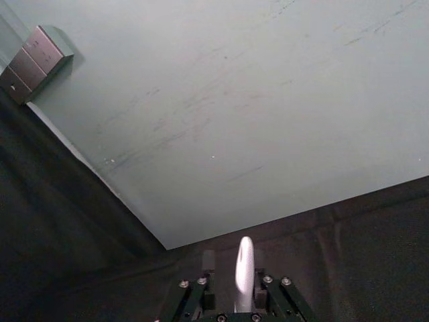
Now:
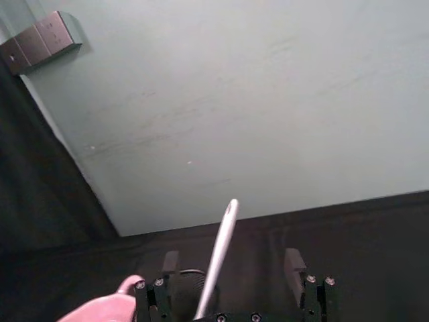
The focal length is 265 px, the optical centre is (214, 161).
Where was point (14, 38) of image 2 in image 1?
[9, 66]
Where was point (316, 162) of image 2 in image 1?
[359, 127]
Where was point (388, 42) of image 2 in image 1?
out of view
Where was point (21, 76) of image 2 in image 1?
[27, 104]
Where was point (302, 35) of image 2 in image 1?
out of view
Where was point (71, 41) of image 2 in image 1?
[61, 55]
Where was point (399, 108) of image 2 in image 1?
out of view
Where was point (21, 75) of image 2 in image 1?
[27, 103]
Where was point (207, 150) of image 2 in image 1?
[229, 139]
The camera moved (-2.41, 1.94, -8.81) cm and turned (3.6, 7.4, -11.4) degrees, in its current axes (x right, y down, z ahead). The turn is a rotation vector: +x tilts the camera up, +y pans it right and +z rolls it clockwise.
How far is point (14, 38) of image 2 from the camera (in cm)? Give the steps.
Match in image 1: (9, 66)
Lens distortion: small
Corrected for the turn = (9, 66) rotated by (-3.6, -7.4, 11.4) degrees = (-21, 30)
Parallax in x = -21 - 14 = -35 px
Pixels from centre = -21 - 214 = -235 px
Depth = (focal length * move right - pixels from centre * move ahead) / parallax = (265 * (-2.41) - (-235) * (-8.81)) / (-35) = (-638.65 - 2070.35) / (-35) = -2709 / (-35) = 77.4 cm
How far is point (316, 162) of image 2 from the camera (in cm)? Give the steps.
Match in image 1: (359, 127)
Lens distortion: small
Corrected for the turn = (359, 127) rotated by (-3.6, -7.4, 11.4) degrees = (319, 169)
Parallax in y = 169 - 162 = 7 px, too small to triangulate
Depth by eye ≈ 76.5 cm
